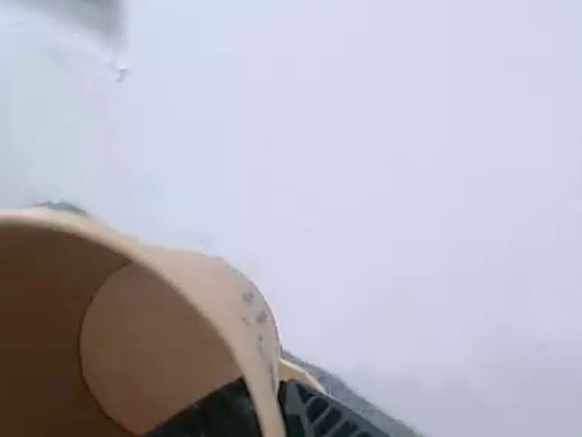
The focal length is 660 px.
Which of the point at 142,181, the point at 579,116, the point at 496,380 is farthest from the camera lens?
the point at 142,181

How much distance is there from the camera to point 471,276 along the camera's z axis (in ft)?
1.352

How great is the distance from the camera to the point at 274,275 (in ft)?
1.701

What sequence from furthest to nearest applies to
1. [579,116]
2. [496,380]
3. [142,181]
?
[142,181]
[496,380]
[579,116]

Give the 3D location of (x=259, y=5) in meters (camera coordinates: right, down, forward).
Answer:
(-0.020, -0.134, 0.427)

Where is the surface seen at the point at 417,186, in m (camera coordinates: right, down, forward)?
(0.078, -0.020, 0.410)

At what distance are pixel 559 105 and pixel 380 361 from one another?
22.9 centimetres

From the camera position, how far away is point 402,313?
1.498 feet

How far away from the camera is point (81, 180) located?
0.625m

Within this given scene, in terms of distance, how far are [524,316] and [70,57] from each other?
408mm

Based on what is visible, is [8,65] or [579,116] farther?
[8,65]

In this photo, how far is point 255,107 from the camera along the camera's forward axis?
46.4 centimetres

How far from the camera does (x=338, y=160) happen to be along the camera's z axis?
1.443ft

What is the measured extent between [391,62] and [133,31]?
0.704 ft

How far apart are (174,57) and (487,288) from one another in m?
0.273

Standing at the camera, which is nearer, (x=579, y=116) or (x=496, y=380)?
(x=579, y=116)

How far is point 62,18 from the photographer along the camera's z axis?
544 mm

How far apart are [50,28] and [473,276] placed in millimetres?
394

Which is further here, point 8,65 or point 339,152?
point 8,65

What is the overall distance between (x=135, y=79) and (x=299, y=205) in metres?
0.168

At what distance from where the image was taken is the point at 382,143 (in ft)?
1.357

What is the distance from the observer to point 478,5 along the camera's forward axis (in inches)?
13.59

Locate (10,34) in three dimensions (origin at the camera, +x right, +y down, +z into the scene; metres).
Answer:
(-0.244, -0.160, 0.594)
